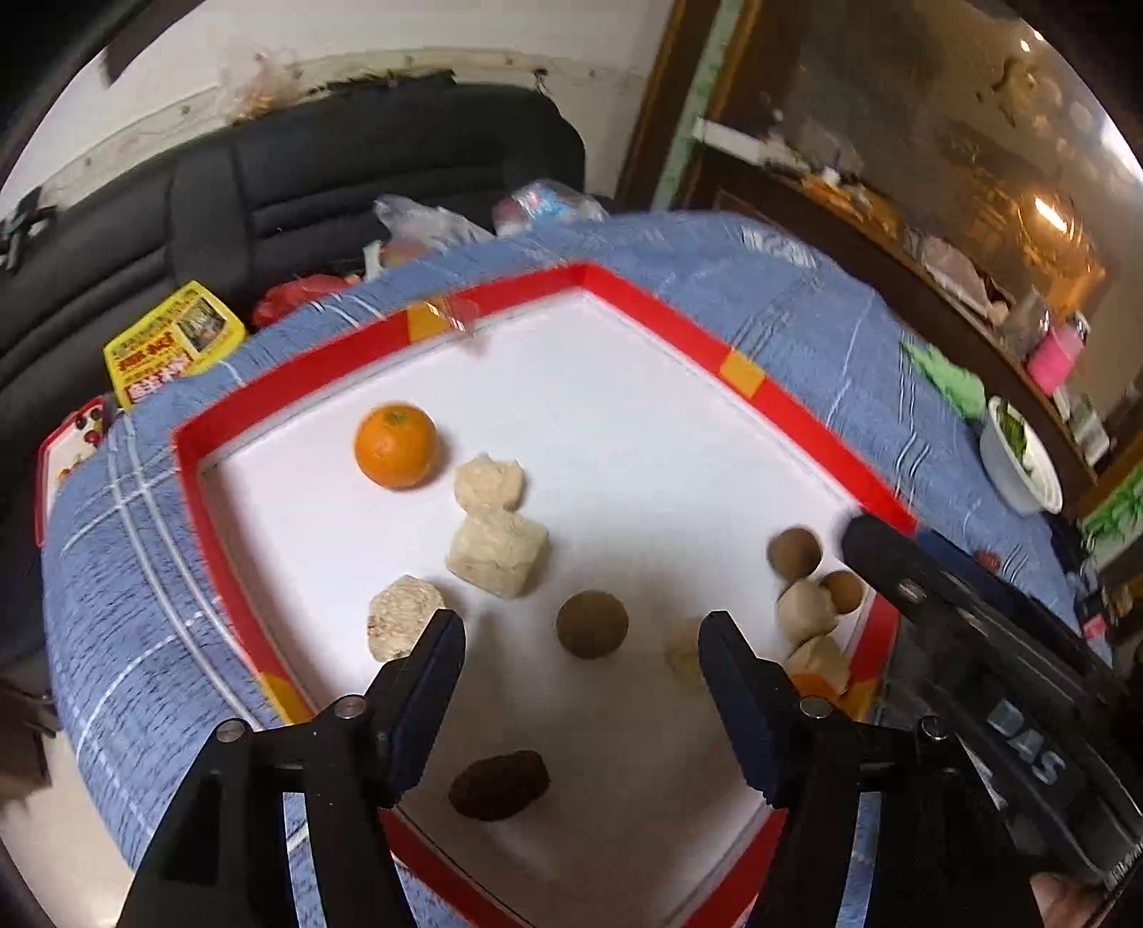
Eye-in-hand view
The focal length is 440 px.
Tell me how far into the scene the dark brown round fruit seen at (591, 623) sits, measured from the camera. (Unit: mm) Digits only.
142
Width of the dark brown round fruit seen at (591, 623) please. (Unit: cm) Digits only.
2.5
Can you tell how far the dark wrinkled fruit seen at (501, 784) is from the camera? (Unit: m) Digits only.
0.104
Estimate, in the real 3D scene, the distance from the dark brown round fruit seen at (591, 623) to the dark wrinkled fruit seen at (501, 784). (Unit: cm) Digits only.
6.0
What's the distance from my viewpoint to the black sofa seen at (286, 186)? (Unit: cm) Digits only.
57.8
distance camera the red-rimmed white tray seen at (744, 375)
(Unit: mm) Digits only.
231
